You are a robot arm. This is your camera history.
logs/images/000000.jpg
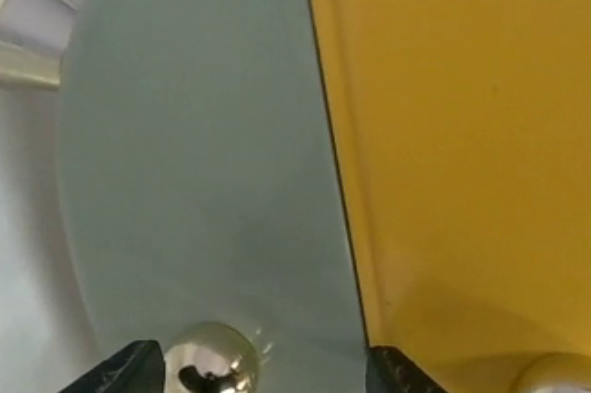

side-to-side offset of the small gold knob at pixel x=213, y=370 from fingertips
1.0 cm to the left.

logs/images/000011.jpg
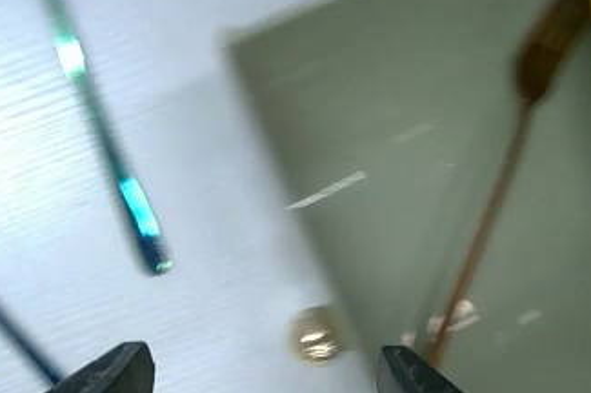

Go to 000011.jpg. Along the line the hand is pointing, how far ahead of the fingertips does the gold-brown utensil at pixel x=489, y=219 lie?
Roughly 14.9 cm.

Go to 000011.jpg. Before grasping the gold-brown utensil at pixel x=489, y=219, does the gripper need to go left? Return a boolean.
False

